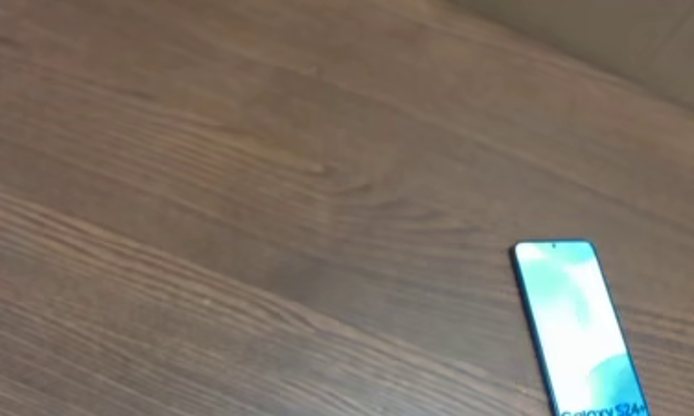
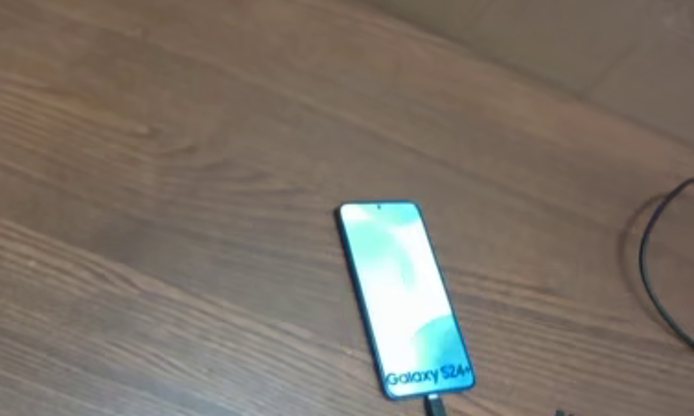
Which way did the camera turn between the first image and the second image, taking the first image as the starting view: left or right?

right

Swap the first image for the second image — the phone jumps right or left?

left

